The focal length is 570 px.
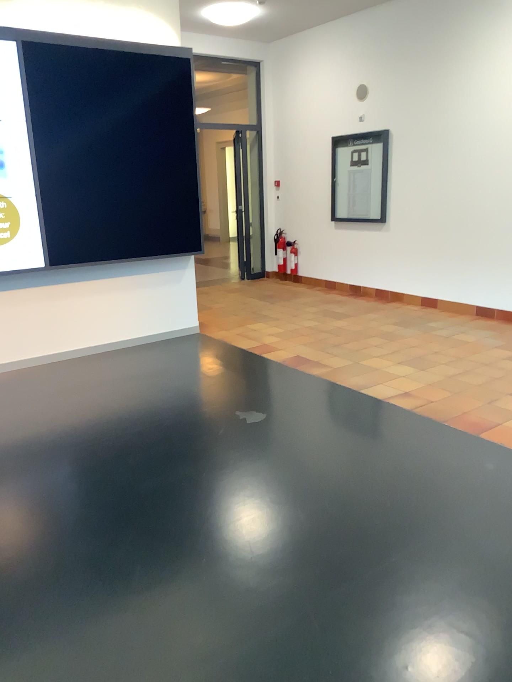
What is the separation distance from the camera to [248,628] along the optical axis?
6.54 feet

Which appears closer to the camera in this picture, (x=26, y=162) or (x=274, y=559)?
(x=274, y=559)

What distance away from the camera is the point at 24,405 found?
4094 mm

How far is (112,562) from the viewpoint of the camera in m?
2.37

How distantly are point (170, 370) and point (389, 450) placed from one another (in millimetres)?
2078

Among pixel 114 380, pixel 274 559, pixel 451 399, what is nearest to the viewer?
pixel 274 559

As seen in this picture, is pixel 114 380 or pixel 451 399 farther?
pixel 114 380

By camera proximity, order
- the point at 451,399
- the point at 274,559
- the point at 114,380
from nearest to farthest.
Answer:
the point at 274,559 < the point at 451,399 < the point at 114,380

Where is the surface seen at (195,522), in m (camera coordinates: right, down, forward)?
(-0.28, 0.88, 2.63)

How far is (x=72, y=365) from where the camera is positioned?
193 inches

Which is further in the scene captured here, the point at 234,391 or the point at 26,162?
the point at 26,162

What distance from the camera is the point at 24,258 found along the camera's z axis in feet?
15.3

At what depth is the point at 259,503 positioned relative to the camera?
2.78 m

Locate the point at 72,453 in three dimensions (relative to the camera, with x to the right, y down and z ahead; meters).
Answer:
(-1.08, 0.71, 3.35)

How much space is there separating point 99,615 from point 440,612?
1239mm

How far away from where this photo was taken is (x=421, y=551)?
2.38 m

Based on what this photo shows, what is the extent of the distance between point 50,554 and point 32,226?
311 cm

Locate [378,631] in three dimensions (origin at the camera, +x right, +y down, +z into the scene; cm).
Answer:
(43, 103, 197)

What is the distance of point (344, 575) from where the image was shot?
7.37ft

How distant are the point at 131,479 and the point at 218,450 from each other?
1.82 feet

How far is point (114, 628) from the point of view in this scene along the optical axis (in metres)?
2.01

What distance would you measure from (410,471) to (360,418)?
738mm

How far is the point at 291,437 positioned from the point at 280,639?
1600mm
